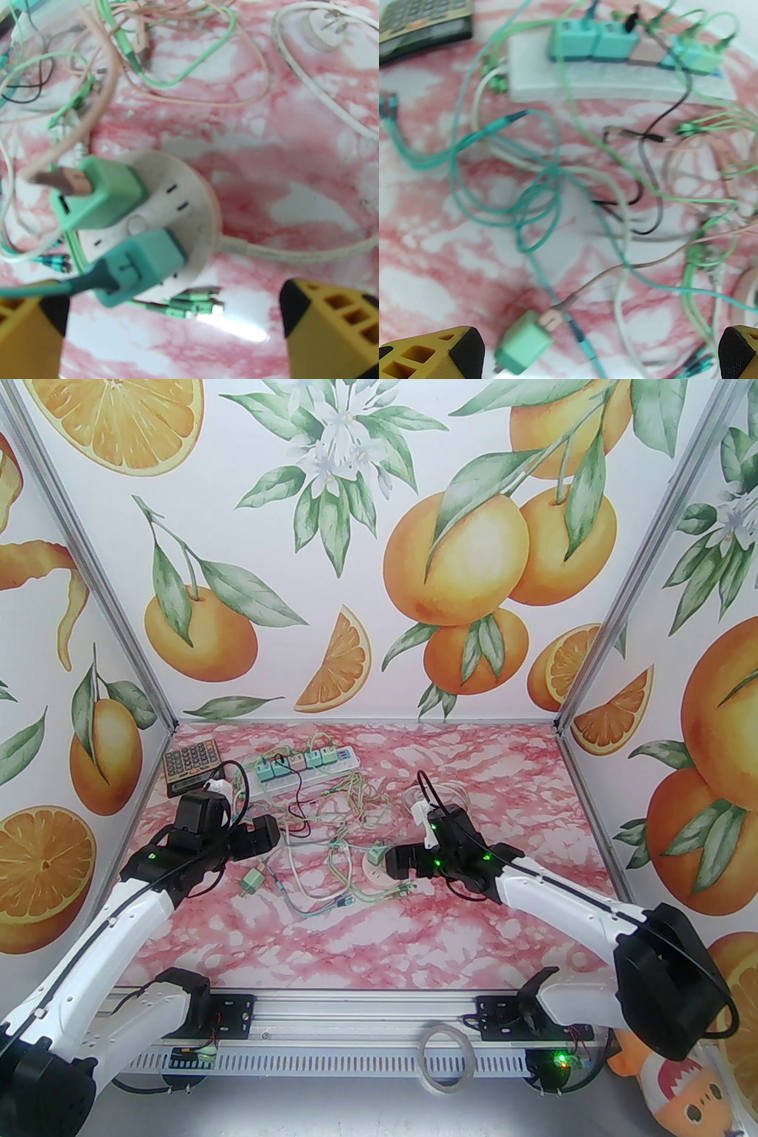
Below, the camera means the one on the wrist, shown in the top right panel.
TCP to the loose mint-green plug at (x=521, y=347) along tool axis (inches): 2.2
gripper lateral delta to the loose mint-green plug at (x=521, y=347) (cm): left 5.0
